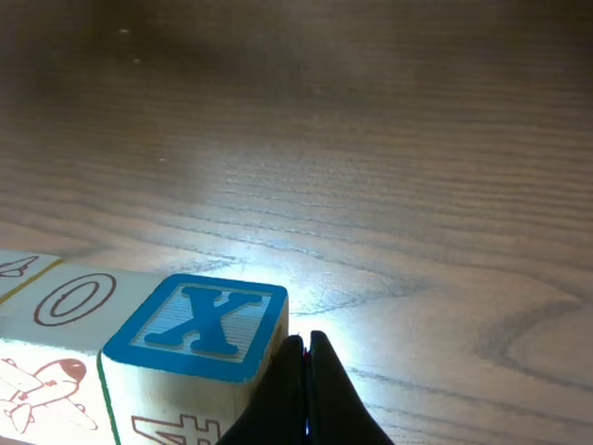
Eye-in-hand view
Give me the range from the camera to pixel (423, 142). Somewhere near 218 millimetres.
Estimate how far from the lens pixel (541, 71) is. Somewhere near 205 millimetres.
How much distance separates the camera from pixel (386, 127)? About 219 millimetres from the camera.
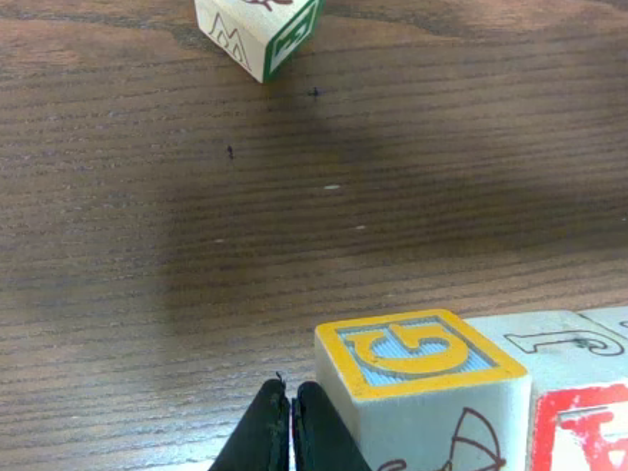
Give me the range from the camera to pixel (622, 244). Somewhere near 186 millimetres.
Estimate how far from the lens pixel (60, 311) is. Somewhere near 149 millimetres.
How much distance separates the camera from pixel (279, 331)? About 160 millimetres from the camera.
